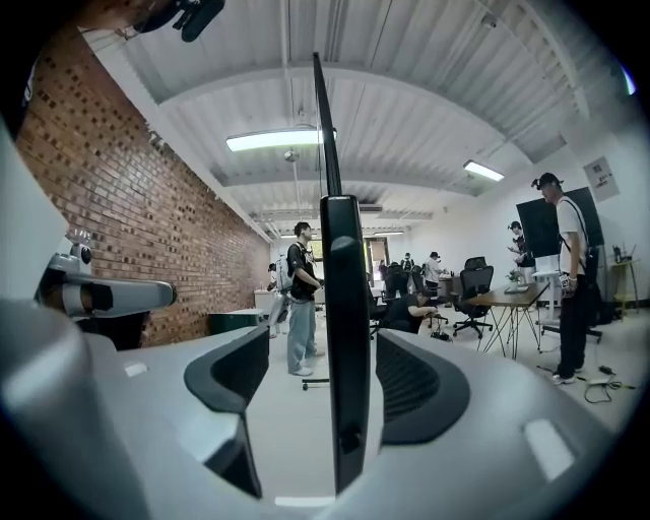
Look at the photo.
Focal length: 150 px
How far would I have to move to get from pixel (358, 119) to pixel (202, 254) in a straight line, in m? approx. 2.30 m
Depth of pixel (304, 300) from the viewer, in m? approx. 1.39 m
So how far away from us is pixel (192, 313) in this picture, in m? approx. 1.24 m
